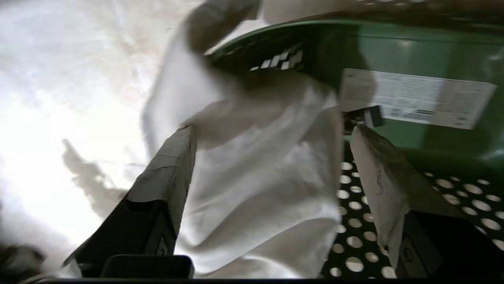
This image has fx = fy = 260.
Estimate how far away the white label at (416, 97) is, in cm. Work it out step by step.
True span ≈ 7.4 cm
Edges: (414, 122), (419, 75)
Span in the image = √((419 − 414)² + (122 − 75)²) = 47 px
Distance from the camera = focal length × true span ÷ span in the image = 260 × 7.4 ÷ 47 = 40.9 cm
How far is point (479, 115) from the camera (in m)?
0.368
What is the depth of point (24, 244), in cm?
129.1
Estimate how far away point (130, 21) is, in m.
0.443
